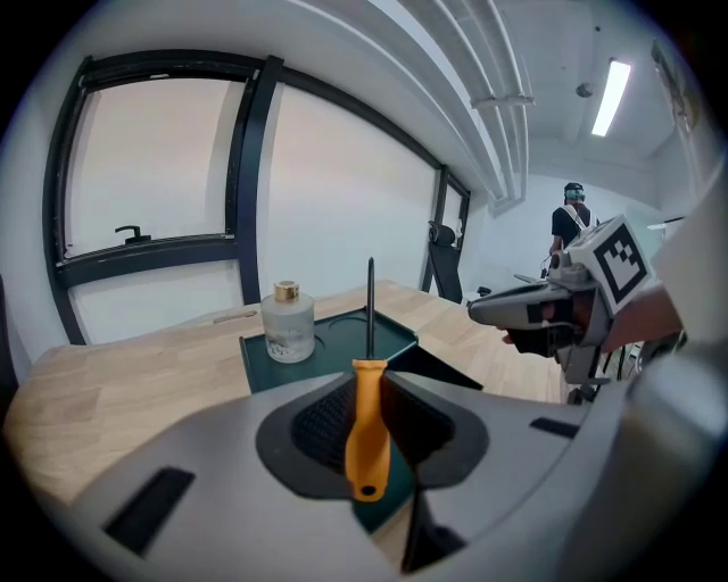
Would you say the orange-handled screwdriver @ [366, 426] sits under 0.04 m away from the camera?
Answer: No.
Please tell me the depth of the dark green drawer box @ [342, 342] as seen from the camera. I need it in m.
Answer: 0.245
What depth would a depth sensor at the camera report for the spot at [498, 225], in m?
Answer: 2.310
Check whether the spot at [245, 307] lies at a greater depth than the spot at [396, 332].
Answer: Yes.
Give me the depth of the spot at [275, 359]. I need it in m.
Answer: 0.190
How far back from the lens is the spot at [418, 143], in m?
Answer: 1.081
